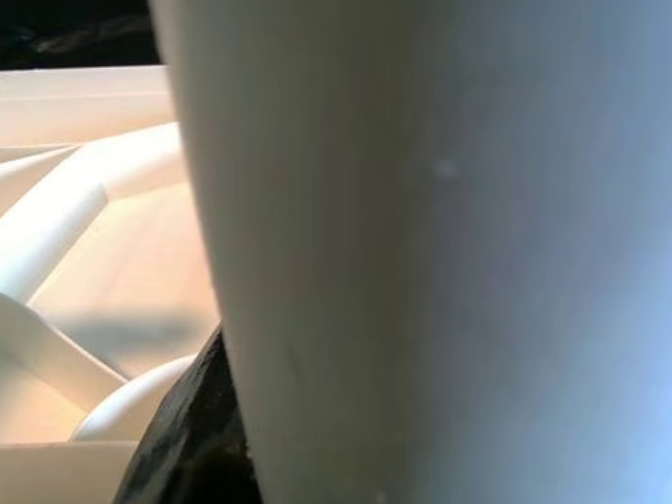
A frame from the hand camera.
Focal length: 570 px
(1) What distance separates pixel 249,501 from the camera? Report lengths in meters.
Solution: 0.063 m.
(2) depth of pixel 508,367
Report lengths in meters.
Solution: 0.053 m.
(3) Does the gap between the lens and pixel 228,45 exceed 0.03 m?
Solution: Yes.
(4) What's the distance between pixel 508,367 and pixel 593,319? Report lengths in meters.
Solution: 0.009 m.
